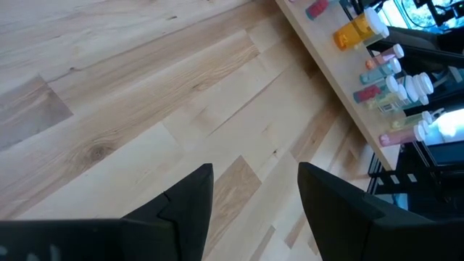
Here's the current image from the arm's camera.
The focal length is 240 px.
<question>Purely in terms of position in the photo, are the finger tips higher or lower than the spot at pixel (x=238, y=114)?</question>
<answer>Lower.</answer>
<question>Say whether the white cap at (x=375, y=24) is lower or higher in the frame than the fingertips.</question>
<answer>Higher.</answer>
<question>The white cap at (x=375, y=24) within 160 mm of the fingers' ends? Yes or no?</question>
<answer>No.</answer>
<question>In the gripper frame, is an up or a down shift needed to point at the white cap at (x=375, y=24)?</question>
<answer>Up.</answer>
